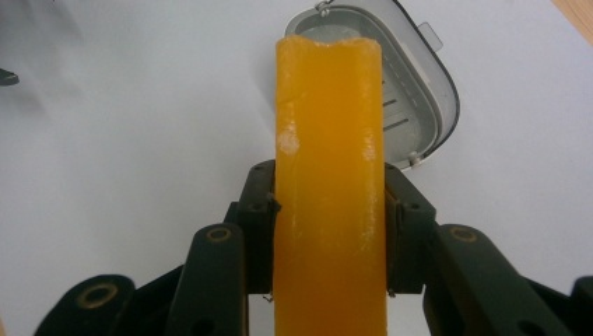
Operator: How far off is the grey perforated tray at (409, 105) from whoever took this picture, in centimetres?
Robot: About 21.1 cm.
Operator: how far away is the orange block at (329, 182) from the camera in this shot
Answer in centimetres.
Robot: About 8.4 cm.
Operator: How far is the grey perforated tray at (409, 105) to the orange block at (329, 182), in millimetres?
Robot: About 152 mm.
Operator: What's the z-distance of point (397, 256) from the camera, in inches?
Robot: About 3.1 in.
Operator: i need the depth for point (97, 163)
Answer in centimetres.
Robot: About 23.2 cm.
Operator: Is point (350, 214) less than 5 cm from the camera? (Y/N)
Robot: N.
